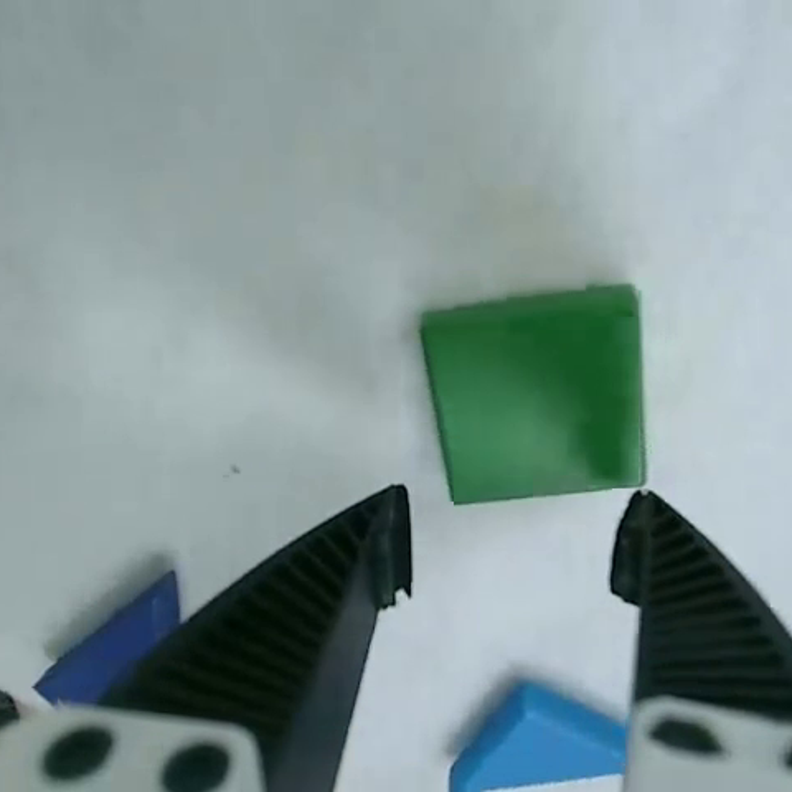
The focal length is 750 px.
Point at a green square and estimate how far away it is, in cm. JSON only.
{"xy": [535, 393], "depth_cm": 13.7}
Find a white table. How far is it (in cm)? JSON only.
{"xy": [147, 198], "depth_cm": 12.9}
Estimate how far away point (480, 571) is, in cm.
16.2
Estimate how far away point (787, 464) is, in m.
0.152
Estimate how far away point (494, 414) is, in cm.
13.9
